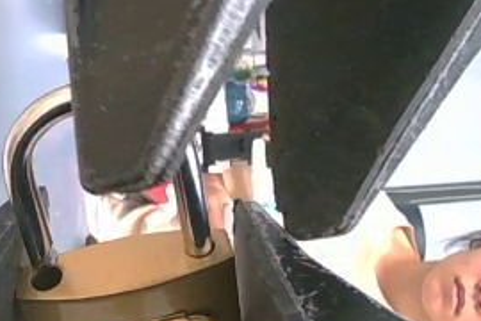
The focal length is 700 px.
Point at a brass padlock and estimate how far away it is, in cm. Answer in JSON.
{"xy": [132, 320], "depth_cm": 11.6}
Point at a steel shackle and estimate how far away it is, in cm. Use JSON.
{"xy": [48, 109], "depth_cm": 10.8}
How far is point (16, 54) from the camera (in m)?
0.563
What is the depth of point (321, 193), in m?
0.119
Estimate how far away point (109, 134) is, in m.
0.089
